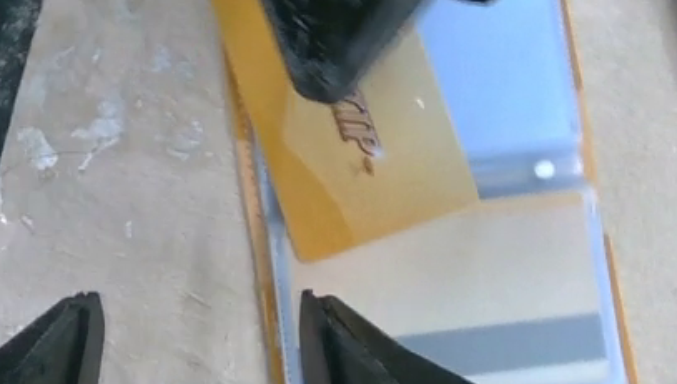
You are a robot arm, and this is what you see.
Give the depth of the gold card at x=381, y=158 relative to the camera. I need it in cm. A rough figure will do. 21 cm
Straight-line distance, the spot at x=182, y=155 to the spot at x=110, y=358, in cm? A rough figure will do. 6 cm
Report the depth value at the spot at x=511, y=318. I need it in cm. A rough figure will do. 22 cm
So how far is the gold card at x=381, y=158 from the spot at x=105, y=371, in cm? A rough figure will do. 10 cm
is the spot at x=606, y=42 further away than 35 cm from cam nope
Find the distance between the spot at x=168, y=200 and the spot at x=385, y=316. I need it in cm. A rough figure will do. 7 cm
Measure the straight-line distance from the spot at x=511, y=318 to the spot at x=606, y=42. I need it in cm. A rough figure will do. 9 cm
